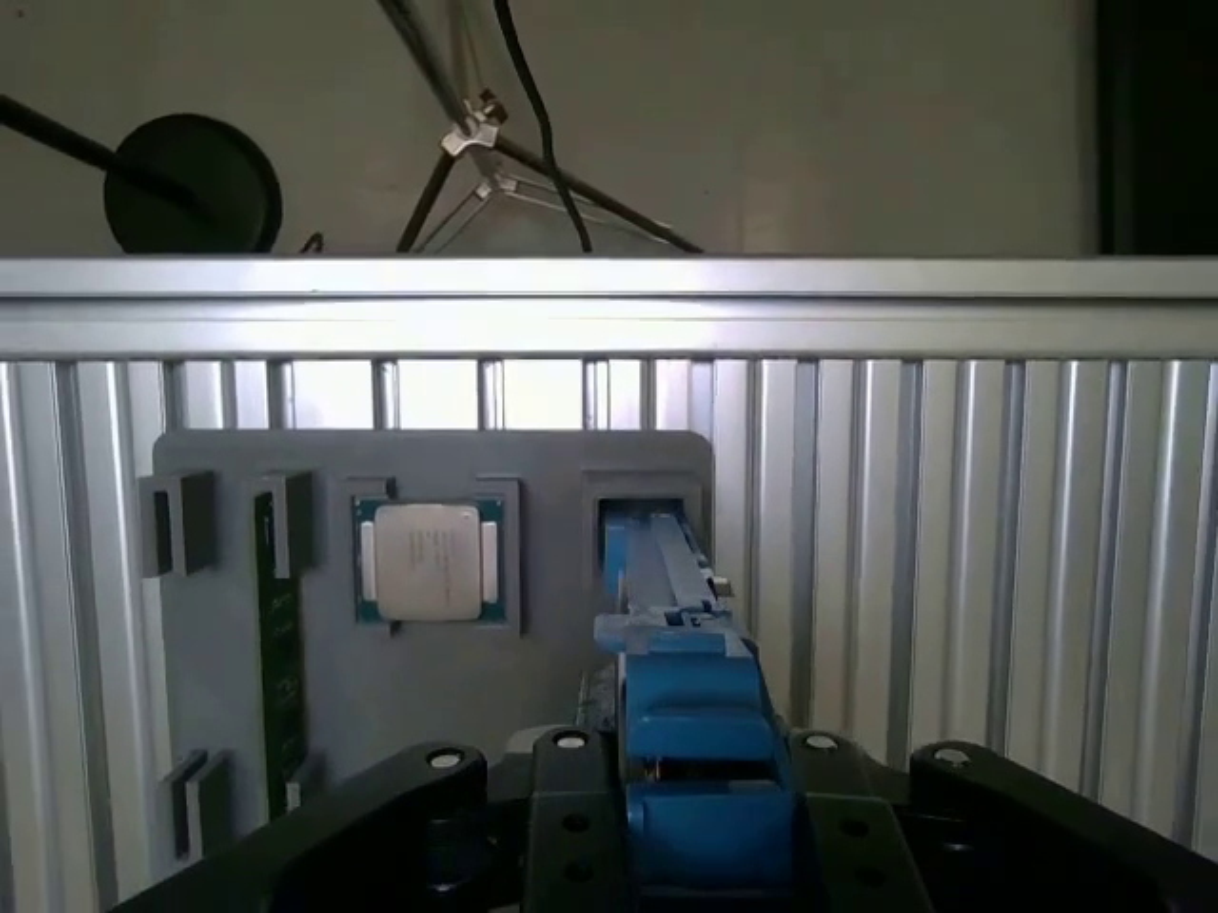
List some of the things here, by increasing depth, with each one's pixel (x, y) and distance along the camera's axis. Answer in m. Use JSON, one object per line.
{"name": "green RAM module", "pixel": [278, 600], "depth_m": 0.267}
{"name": "black tripod", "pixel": [474, 132], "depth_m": 0.722}
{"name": "black round stand base", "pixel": [236, 191], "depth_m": 1.061}

